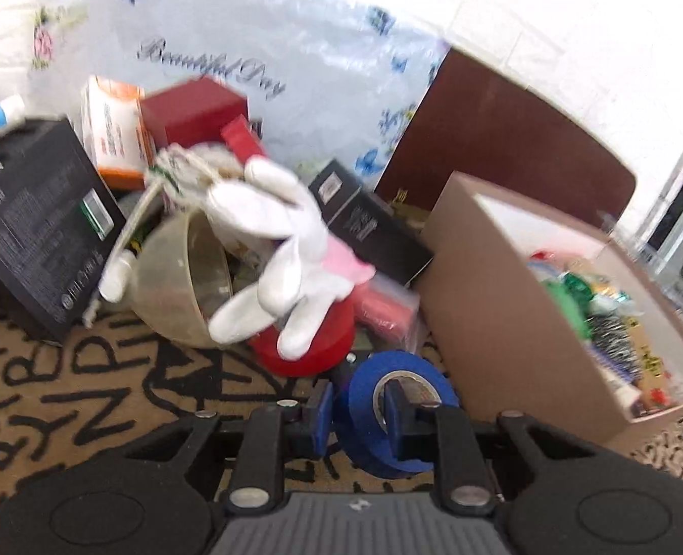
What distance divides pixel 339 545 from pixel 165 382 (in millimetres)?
188

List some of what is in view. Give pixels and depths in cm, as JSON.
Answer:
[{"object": "cardboard box", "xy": [527, 339], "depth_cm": 22.1}]

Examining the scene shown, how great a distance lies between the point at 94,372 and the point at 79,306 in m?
0.041

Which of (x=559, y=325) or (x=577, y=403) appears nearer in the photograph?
(x=577, y=403)

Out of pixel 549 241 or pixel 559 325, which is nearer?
pixel 559 325

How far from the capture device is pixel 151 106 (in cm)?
25.4

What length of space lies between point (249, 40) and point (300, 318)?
1.008 feet

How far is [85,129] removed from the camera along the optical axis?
0.795 feet

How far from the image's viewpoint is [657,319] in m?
0.344

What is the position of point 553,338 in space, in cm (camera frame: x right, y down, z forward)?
(12.8, 3.6, 20.0)

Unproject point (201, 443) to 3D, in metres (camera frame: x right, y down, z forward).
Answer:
(-0.033, 0.038, 0.077)

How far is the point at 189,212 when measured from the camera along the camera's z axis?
20.4 centimetres

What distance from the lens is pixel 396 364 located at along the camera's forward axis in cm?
15.4

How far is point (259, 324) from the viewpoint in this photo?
0.667ft

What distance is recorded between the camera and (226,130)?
0.785 feet

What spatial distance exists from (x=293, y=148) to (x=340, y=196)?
0.486 feet

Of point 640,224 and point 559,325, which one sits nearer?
point 559,325

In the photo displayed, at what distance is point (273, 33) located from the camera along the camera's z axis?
0.329 meters
